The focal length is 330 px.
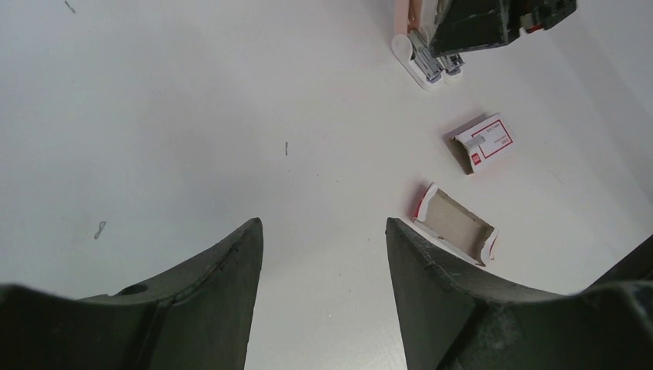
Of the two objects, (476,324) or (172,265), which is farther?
(172,265)

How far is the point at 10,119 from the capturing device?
0.757 feet

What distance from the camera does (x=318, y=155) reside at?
0.28 meters

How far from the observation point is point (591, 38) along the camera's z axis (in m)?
0.43

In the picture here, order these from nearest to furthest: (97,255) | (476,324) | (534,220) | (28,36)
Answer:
(476,324) → (97,255) → (28,36) → (534,220)

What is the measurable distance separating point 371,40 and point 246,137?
0.17 metres

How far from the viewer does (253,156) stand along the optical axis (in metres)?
0.27

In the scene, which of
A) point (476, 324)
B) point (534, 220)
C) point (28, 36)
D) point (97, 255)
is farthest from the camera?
point (534, 220)

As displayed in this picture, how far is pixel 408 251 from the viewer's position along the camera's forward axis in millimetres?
108

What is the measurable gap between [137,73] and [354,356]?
0.28 meters

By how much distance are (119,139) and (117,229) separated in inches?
2.68

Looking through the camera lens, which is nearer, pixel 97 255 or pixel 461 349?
pixel 461 349

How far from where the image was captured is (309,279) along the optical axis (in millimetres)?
250

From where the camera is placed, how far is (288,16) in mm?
320

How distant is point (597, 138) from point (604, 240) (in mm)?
122

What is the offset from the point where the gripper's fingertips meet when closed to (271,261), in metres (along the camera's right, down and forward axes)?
(-0.041, 0.037, 0.097)

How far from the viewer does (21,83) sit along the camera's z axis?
24.0 centimetres

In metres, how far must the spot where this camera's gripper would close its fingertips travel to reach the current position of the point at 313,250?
0.11

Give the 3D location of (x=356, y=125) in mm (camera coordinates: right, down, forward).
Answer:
(25, -57, 302)

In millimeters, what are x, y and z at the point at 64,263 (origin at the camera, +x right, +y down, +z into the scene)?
(-172, 49, 213)

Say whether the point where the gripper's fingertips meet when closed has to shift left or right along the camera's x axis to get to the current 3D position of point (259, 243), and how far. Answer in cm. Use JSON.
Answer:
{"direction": "left", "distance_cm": 2.7}

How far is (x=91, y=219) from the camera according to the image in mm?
225

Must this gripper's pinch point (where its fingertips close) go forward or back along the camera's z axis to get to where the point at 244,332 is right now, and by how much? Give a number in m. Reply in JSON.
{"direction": "back", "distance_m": 0.036}

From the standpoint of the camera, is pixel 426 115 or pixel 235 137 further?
pixel 426 115

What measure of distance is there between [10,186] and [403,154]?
295mm

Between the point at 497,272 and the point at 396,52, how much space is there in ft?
0.76

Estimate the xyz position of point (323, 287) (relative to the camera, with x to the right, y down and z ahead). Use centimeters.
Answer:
(-0.4, 7.5, 25.1)
